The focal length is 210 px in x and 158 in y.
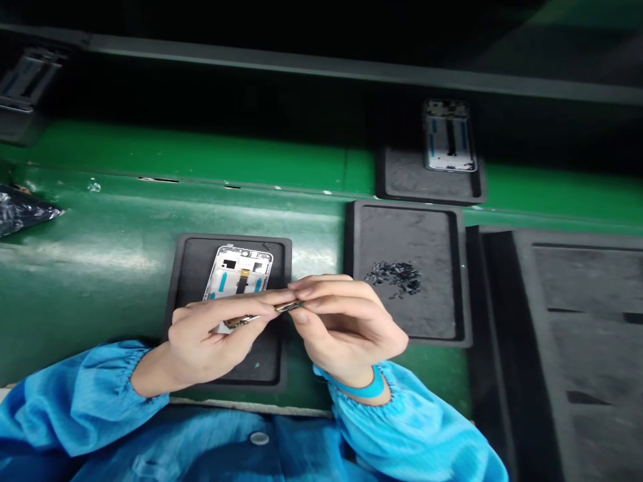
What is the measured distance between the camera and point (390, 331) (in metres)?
0.19

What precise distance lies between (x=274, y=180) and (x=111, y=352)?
1.220ft

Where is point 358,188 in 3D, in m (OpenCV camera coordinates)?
(0.053, -0.114, 0.387)

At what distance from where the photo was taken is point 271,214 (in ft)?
1.02

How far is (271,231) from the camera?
1.017ft

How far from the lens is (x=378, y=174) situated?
393 millimetres

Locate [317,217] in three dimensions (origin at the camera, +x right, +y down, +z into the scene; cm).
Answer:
(-0.7, -4.7, 34.2)

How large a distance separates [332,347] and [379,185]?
1.038ft

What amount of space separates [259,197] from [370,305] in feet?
0.76

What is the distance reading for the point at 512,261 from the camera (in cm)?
37.8

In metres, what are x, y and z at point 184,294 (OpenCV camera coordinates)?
(-0.169, 0.096, 0.232)

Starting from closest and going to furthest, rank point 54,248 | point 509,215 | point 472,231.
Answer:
point 54,248 < point 472,231 < point 509,215

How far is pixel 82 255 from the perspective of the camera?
19.2 centimetres

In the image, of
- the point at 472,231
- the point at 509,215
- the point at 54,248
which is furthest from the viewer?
the point at 509,215

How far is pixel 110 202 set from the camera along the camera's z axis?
214 millimetres

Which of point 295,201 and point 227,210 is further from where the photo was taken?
point 295,201

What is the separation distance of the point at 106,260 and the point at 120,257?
0.02 m

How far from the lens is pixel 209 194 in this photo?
277 mm

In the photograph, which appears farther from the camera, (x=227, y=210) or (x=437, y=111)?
(x=437, y=111)

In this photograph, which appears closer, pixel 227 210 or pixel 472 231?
pixel 227 210

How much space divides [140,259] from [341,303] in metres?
0.26

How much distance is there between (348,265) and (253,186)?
0.21 m

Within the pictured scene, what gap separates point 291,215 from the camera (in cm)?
32.5
